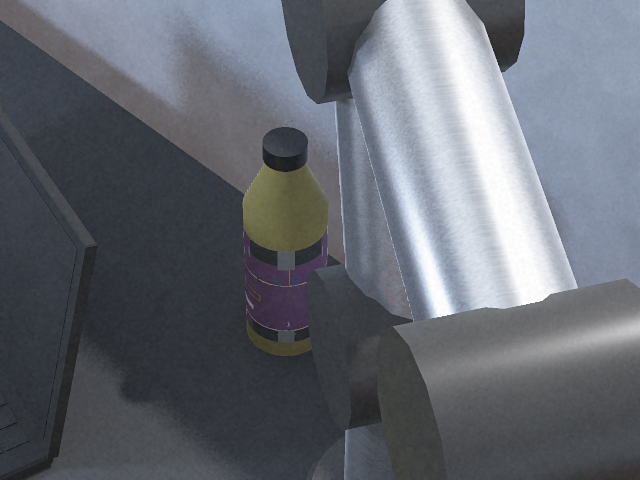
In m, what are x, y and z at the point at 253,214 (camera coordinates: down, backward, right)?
(-0.017, -1.011, -0.045)

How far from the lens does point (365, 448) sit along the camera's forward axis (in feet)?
2.93

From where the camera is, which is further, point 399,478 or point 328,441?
point 328,441

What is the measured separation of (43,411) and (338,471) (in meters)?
0.20

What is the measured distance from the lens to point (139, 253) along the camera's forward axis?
3.828 feet

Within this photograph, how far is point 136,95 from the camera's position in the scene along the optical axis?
1.43 metres

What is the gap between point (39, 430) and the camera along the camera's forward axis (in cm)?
101.5

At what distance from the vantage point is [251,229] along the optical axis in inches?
40.12

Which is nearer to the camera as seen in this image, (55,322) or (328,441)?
(55,322)

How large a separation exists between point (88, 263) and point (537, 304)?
389 mm

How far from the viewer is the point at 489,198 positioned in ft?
2.09

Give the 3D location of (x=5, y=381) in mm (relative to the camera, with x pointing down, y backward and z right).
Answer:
(99, -1055, -220)

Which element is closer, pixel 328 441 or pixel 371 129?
pixel 371 129

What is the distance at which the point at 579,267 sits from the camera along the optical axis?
1079mm

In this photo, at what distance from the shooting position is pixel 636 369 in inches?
22.67

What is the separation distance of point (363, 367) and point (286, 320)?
265mm

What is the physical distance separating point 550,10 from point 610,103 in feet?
0.23
